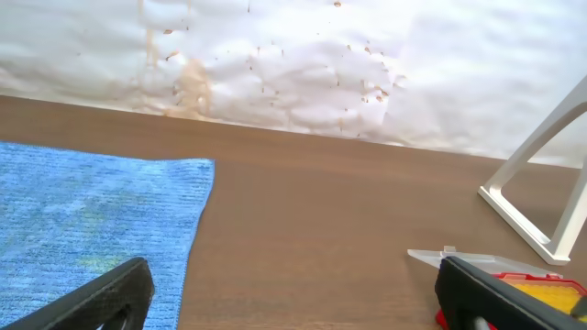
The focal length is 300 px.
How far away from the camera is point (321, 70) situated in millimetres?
578

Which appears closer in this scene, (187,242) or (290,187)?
(187,242)

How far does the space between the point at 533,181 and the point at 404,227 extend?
1.340 ft

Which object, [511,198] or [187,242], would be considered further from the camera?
[511,198]

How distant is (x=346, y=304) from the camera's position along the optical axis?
0.952 ft

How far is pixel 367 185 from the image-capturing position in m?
0.492

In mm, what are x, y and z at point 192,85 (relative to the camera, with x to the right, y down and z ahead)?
(-184, -157, 575)

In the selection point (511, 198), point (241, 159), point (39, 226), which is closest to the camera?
point (39, 226)

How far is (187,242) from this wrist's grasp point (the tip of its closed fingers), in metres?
0.253

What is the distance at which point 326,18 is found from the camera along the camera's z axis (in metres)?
0.537

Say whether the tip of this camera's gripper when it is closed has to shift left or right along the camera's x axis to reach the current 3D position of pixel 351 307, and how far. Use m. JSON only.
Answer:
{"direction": "right", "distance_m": 0.063}

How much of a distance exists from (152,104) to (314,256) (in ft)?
1.471

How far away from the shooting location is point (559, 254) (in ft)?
1.262

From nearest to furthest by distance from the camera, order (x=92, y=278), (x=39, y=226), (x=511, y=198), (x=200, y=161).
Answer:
1. (x=92, y=278)
2. (x=39, y=226)
3. (x=200, y=161)
4. (x=511, y=198)

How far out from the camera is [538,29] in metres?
0.571

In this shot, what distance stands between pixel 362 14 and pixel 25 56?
0.615 meters

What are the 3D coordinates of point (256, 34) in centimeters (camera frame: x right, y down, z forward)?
(-5.6, -24.1, 54.1)

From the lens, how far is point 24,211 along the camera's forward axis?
32.0cm

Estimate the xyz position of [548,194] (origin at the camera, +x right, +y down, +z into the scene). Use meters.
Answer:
(0.507, 0.055, 0.570)

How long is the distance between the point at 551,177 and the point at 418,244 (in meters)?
0.485

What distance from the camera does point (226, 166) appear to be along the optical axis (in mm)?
471

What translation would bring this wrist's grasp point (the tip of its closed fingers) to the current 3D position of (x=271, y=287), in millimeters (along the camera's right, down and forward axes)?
(-15, 84, 197)

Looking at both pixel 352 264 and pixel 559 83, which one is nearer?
pixel 352 264

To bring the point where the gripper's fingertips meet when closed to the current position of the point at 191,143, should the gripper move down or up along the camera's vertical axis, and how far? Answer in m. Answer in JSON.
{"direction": "up", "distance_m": 0.076}

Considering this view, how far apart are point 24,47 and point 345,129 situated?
2.030 feet

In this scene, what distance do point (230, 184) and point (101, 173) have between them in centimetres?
17.3

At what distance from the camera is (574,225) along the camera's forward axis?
14.64 inches
